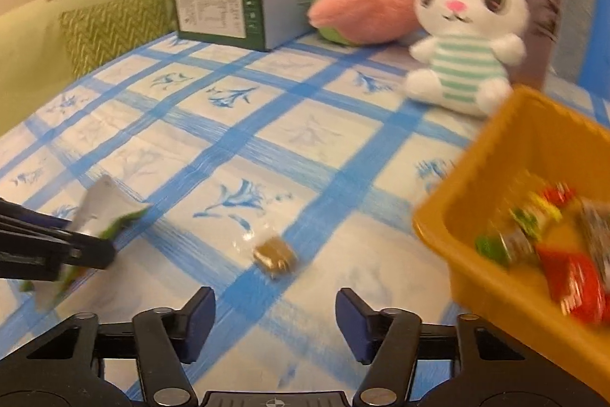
Width of the brown sweet seen at (274, 255) greater than 4cm? no
depth from camera for the brown sweet seen at (274, 255)
Give it in centimetres. Digits only. 21.9
Say the depth of the orange bin seen at (526, 148). Give it in centimetres. Digits only. 24.1
What's the straight distance from the brown sweet seen at (274, 255) over to the orange bin seen at (526, 148) in centimetres? Digits only. 22.8
